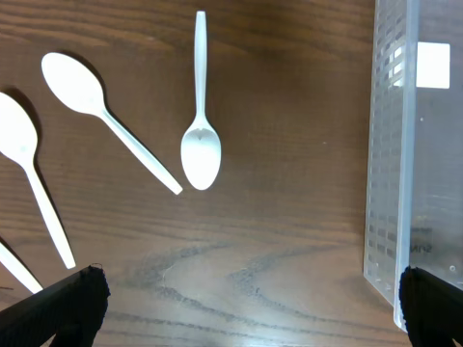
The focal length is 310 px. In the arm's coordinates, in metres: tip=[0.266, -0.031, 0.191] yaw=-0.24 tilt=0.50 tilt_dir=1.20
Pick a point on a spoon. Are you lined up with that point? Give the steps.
Spoon: pixel (75, 86)
Going straight down, the gripper lands at: (233, 219)
Offset right in the image ≈ -0.147 m
Offset up in the image ≈ 0.122 m
Image right, in the arm's axes = (cos(yaw), sin(yaw)) = (cos(-0.24), sin(-0.24)) = (0.971, -0.238)
Image up, in the arm's axes = (-sin(yaw), cos(yaw)) = (0.238, 0.971)
Move = offset right × image right + offset up × image up = -0.147 × (0.971, -0.238) + 0.122 × (0.238, 0.971) = (-0.114, 0.153) m
New position = tip + move = (0.266, -0.031) + (-0.114, 0.153) = (0.152, 0.122) m
Distance to move = √((-0.114)² + 0.153²) = 0.191 m
Lined up (within 0.02 m)? 0.191 ≥ 0.02, so no
